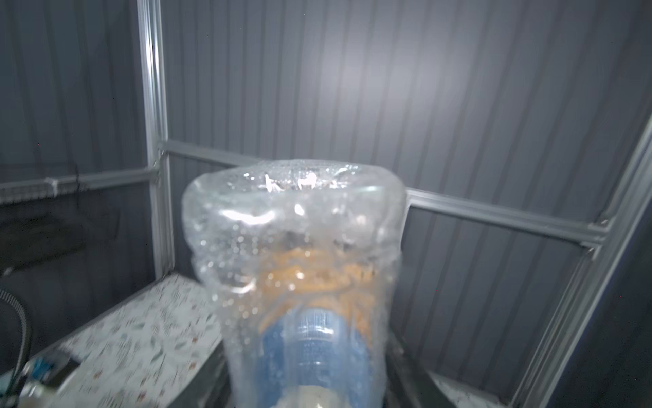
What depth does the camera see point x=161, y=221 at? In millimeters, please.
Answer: 849 mm
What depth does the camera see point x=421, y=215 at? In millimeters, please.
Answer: 575 mm
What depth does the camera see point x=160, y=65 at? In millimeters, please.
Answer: 724 mm
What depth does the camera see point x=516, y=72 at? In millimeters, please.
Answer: 455 mm
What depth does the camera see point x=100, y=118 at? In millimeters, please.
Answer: 630 mm
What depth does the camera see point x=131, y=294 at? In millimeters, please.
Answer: 811 mm
